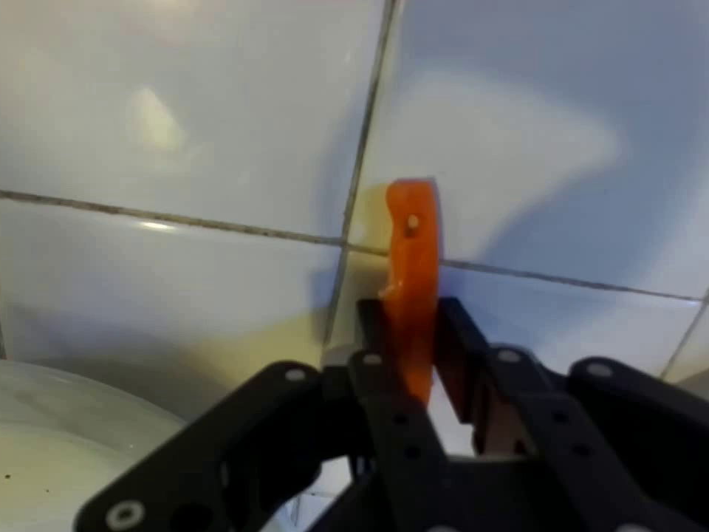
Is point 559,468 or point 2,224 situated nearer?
point 559,468

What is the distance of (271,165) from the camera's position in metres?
0.15

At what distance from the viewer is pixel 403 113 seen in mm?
140

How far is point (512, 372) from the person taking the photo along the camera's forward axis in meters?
0.12

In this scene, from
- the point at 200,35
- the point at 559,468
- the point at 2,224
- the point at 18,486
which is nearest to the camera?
the point at 559,468

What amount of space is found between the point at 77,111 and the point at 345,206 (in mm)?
76

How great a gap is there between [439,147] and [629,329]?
85 mm

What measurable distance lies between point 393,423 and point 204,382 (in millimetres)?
106

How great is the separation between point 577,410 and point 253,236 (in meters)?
0.10

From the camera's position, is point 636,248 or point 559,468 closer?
point 559,468

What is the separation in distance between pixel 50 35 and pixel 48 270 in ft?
0.23

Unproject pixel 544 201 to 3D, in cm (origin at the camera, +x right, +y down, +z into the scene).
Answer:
(5.1, -1.8, 15.2)

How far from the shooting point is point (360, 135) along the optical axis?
0.14 meters

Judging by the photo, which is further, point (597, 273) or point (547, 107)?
point (597, 273)

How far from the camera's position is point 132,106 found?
0.14 metres

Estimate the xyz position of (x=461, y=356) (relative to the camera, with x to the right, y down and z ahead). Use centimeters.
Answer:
(2.8, 2.4, 14.3)

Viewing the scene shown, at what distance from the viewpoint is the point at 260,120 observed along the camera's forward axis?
5.54 inches

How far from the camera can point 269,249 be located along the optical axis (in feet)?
0.52

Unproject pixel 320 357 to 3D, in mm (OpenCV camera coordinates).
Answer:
(-12, 30, 178)

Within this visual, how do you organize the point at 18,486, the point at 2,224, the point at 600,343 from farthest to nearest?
the point at 18,486
the point at 600,343
the point at 2,224

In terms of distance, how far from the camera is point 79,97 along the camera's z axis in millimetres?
137

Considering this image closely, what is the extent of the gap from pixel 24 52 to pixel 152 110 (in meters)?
0.03

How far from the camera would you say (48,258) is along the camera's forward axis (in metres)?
0.16
